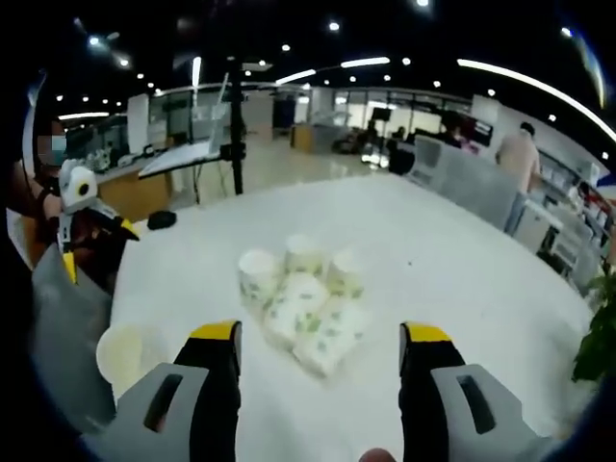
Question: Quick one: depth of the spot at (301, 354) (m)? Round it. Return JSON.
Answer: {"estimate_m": 0.20}

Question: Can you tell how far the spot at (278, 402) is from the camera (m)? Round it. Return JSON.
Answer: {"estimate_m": 0.17}

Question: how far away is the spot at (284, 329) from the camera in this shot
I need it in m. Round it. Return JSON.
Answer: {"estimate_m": 0.21}

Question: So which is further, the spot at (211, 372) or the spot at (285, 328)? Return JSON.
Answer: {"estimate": "spot at (285, 328)"}

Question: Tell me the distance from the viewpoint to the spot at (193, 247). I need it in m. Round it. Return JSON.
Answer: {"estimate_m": 0.39}

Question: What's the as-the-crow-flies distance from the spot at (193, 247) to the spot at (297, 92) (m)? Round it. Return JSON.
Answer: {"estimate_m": 6.06}

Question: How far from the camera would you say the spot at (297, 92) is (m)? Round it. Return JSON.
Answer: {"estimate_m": 4.84}

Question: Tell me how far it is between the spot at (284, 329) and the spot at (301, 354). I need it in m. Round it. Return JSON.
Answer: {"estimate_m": 0.04}

